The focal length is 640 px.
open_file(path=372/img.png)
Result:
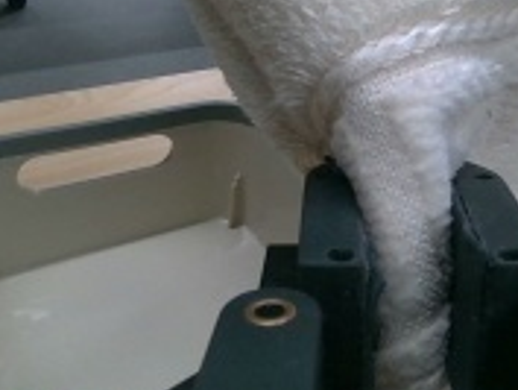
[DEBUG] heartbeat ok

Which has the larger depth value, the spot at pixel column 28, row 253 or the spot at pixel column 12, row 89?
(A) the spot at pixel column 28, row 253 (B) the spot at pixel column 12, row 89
B
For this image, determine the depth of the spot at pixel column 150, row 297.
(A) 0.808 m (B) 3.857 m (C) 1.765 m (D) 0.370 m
D
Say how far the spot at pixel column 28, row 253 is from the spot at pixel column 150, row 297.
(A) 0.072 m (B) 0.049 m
A
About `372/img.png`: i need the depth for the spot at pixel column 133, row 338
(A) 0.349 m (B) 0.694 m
A
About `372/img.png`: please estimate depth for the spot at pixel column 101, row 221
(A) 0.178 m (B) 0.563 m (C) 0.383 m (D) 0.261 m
C
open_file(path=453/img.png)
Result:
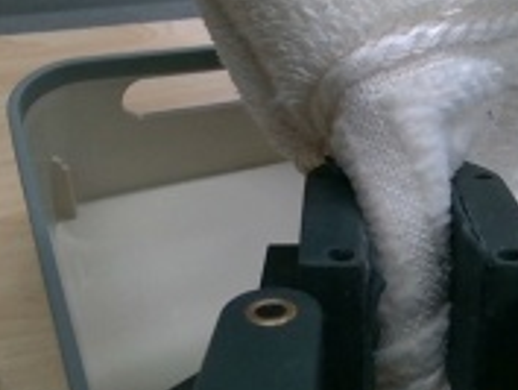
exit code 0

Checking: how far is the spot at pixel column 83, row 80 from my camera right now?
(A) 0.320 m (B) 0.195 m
A
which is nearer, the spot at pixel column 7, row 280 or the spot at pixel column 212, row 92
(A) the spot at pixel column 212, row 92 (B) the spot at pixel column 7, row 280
B
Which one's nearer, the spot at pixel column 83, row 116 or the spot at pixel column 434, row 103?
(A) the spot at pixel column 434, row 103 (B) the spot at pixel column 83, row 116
A
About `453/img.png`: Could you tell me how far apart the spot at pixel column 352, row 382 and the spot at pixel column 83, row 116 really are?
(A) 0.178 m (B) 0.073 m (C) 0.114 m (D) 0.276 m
D
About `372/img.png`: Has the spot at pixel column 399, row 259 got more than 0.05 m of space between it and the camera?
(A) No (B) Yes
B
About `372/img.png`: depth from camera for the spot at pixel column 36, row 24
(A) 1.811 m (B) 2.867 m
A
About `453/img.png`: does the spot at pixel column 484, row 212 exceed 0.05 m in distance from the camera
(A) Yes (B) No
A
